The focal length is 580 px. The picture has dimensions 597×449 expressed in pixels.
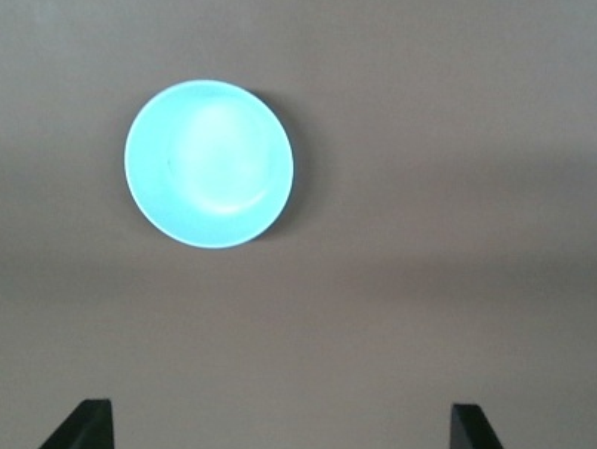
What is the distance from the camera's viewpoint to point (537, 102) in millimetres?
418

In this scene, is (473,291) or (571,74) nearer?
(571,74)

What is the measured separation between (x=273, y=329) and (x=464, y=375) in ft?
0.539

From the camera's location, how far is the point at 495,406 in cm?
48.1

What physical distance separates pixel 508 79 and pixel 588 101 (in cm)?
6.3

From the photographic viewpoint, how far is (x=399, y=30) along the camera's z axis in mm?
414

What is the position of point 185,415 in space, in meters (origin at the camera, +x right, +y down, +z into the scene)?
(-0.097, 0.166, 0.508)

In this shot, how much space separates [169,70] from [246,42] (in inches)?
2.47

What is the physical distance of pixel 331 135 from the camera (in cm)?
43.7

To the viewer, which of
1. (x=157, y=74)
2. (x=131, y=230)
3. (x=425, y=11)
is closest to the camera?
(x=425, y=11)

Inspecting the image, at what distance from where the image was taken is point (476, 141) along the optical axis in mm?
429

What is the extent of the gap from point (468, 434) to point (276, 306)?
0.352 meters

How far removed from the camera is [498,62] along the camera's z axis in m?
0.414

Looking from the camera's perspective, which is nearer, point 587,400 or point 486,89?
point 486,89

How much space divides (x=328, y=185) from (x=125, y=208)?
0.537 ft

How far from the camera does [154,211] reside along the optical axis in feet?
1.421

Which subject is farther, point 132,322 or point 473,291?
point 132,322

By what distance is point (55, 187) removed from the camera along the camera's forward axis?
466mm

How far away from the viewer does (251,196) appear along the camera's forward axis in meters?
0.448

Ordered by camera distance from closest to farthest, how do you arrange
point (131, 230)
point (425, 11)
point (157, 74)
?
point (425, 11) → point (157, 74) → point (131, 230)

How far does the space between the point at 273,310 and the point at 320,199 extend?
0.334 feet

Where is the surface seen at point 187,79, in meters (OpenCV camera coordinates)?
(-0.084, -0.110, 0.436)

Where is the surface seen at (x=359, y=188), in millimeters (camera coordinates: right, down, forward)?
(48, -28, 446)
